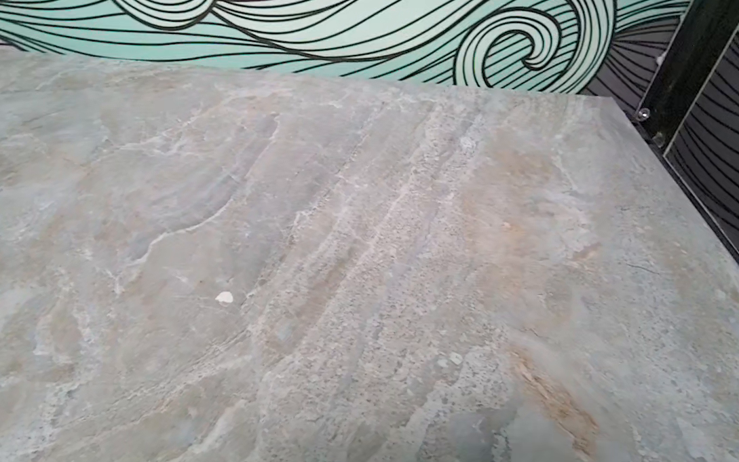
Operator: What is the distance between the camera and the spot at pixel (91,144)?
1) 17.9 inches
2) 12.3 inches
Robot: 2)
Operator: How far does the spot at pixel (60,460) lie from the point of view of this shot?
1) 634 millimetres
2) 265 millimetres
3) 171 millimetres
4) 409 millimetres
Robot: 3)
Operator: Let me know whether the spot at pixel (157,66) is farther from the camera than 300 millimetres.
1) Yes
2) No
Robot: 1)
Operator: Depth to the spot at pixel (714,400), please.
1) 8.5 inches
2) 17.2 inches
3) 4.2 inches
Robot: 1)
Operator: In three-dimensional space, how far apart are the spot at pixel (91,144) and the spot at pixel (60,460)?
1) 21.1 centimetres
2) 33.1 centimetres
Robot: 1)
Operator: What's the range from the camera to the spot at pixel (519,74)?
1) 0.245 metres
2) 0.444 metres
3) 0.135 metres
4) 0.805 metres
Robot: 2)
